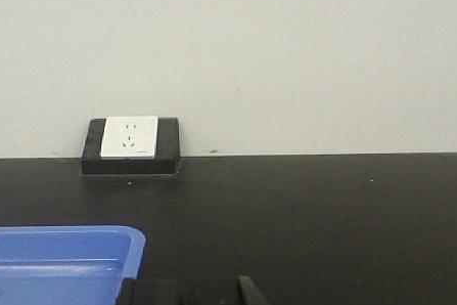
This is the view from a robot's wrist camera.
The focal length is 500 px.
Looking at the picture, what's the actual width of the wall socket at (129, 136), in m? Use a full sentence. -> Width-wise, the wall socket at (129, 136) comes in at 0.086 m.
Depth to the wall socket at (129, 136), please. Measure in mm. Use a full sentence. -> Relative to the camera, the wall socket at (129, 136) sits at a depth of 802 mm.
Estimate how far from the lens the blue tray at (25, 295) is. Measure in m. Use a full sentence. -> Measured from the camera, the blue tray at (25, 295) is 0.469 m away.
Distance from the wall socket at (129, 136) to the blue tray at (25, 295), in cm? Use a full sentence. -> Measured in 3D, the distance from the blue tray at (25, 295) to the wall socket at (129, 136) is 38.2 cm.
